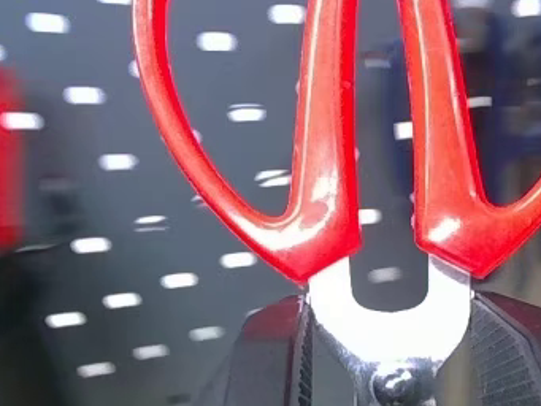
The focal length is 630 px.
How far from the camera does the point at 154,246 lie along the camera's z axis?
201 mm

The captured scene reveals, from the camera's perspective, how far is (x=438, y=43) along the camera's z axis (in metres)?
0.10

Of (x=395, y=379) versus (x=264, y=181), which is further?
(x=264, y=181)

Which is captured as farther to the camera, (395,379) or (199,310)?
(199,310)

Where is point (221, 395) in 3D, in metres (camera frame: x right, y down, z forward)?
(-0.006, 0.022, 0.071)

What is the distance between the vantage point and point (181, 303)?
206 millimetres

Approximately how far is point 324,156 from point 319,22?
21 millimetres

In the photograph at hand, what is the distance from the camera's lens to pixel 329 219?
93mm

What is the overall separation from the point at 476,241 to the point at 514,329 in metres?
0.02

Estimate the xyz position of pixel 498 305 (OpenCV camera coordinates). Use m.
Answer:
(0.033, 0.015, 0.086)

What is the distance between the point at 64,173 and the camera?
0.639 ft

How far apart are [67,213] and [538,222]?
5.78 inches

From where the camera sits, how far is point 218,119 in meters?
0.19

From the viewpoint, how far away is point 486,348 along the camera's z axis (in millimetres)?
88

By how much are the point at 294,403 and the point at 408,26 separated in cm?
6.1

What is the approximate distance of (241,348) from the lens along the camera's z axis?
0.08 metres

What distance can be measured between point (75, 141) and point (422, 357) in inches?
5.28

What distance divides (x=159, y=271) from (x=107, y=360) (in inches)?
1.45

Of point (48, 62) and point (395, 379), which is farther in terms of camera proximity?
point (48, 62)

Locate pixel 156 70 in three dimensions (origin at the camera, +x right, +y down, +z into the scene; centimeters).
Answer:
(-1.7, -2.0, 10.1)

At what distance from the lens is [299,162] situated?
96mm
